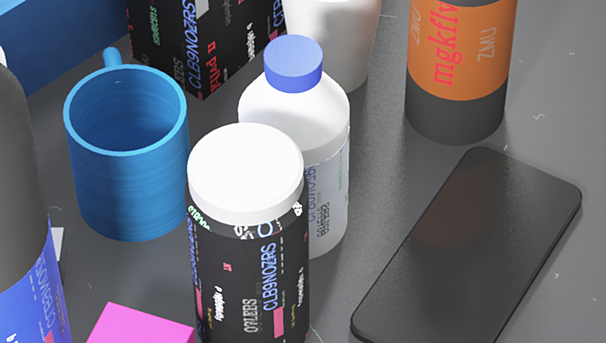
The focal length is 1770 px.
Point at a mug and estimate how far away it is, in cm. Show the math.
Position in the image: (128, 123)
Endpoints: (119, 52), (136, 241)
Span in pixels = √((136 - 119)² + (241 - 52)²) = 190 px
Real span ≈ 10.8 cm
Distance from the camera = focal length × real span / span in pixels = 1770 × 10.8 / 190 = 100.6 cm
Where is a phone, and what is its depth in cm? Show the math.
Position in the image: (469, 254)
Endpoints: (413, 225), (521, 301)
Span in pixels = √((521 - 413)² + (301 - 225)²) = 132 px
Real span ≈ 7.6 cm
Distance from the camera = focal length × real span / span in pixels = 1770 × 7.6 / 132 = 101.9 cm
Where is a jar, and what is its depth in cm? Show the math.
Position in the image: (249, 236)
Endpoints: (187, 233), (308, 232)
Span in pixels = √((308 - 187)² + (233 - 232)²) = 121 px
Real span ≈ 5.9 cm
Distance from the camera = focal length × real span / span in pixels = 1770 × 5.9 / 121 = 86.3 cm
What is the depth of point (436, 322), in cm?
95.4
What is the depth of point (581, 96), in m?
1.070
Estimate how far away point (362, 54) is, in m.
1.049
